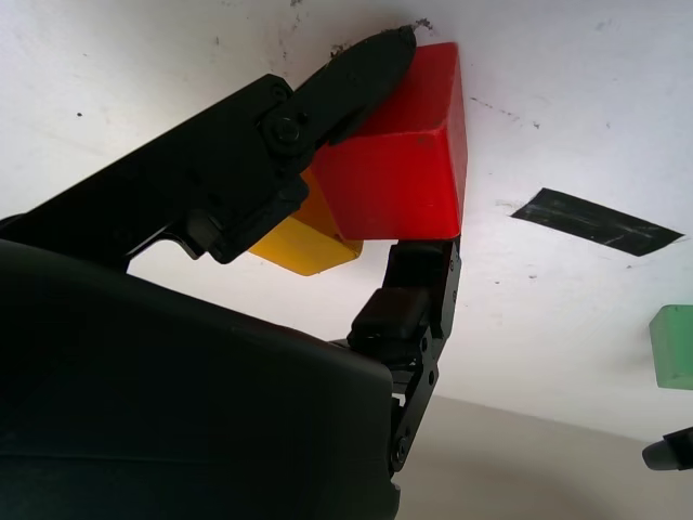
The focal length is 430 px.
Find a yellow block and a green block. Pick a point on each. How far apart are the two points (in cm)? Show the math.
Yellow block: pixel (306, 244), depth ≈ 18.9 cm
Green block: pixel (672, 324), depth ≈ 29.1 cm
Gap across the image ≈ 24.6 cm
Depth gap = 29.1 - 18.9 = 10.2 cm
Straight-line distance = sqrt(gap across the image^2 + depth gap^2) = sqrt(24.6^2 + 10.2^2) = 26.6 cm
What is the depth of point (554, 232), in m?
0.238
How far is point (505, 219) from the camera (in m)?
0.235
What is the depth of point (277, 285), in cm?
39.1
